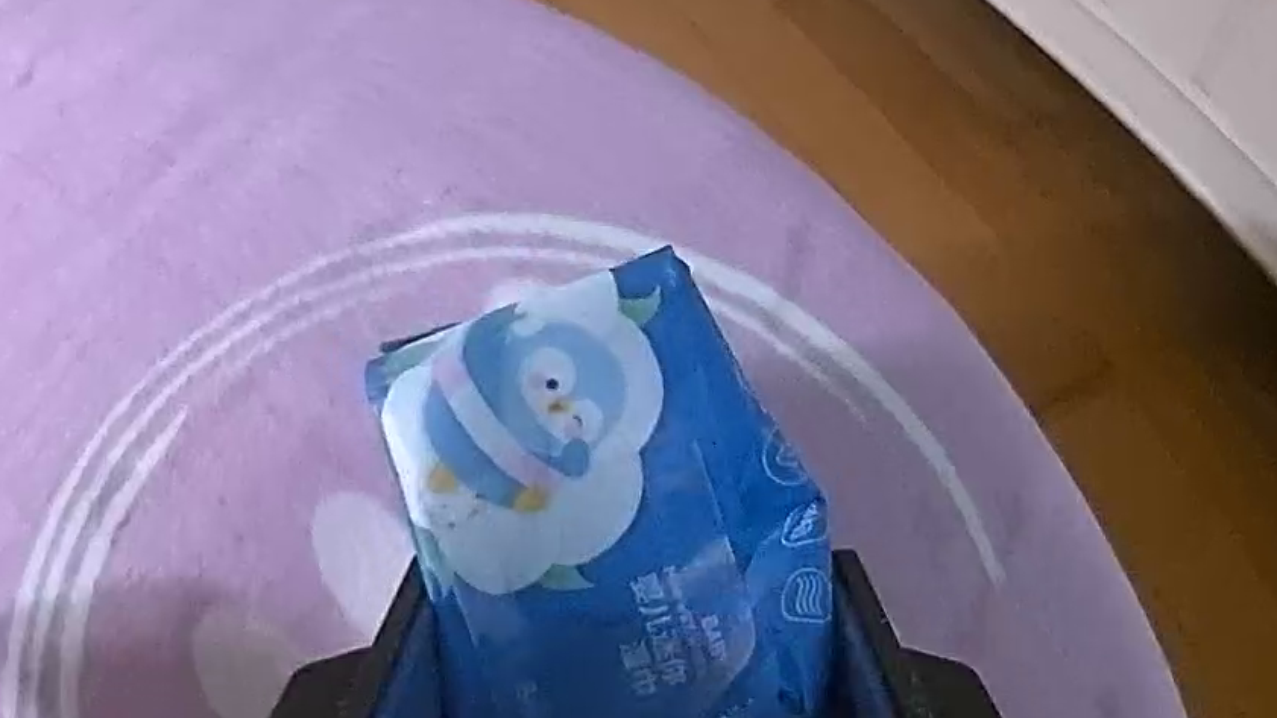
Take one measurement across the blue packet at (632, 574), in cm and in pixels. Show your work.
Physical span ≈ 4.5 cm
Edge pixels: (437, 617), (827, 533)
Apparent span = √((827 − 437)² + (617 − 533)²) = 399 px
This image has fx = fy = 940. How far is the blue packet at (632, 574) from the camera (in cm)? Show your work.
Distance from the camera = focal length × physical span / apparent span = 940 × 4.5 / 399 = 10.6 cm
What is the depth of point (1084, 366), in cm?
82.1
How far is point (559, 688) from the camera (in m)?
0.098
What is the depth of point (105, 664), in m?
0.120
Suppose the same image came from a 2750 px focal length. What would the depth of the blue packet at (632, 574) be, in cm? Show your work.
Distance from the camera = focal length × physical span / apparent span = 2750 × 4.5 / 399 = 31.0 cm
